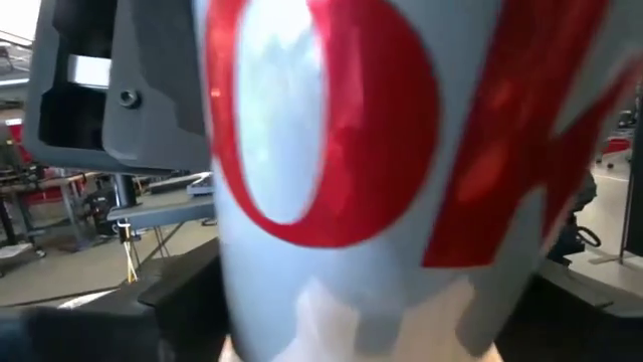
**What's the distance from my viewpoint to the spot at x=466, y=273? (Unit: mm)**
60 mm

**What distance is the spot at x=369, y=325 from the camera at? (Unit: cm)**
6.3 cm

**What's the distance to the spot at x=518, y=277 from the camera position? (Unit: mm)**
66 mm

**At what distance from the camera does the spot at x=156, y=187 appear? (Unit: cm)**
120.0 cm

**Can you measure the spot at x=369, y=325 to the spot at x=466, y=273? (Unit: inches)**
0.8 in

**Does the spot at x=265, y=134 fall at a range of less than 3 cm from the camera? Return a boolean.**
False

